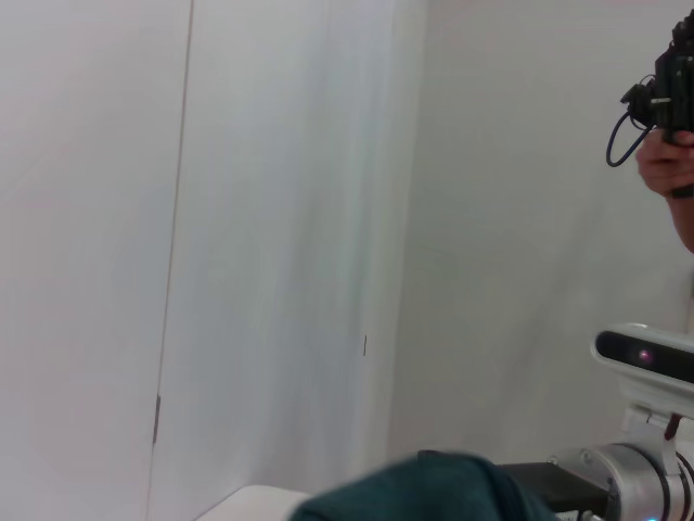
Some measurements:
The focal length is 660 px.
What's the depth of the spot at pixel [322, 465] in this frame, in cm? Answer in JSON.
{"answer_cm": 109.7}
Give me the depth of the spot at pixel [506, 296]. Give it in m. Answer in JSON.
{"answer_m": 1.553}
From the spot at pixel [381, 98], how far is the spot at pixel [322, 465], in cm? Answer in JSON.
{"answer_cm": 66.4}
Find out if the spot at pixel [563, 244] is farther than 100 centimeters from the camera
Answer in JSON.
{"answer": true}
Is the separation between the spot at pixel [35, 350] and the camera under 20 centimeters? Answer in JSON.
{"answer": false}
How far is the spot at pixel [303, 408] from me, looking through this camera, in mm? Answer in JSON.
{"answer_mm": 970}
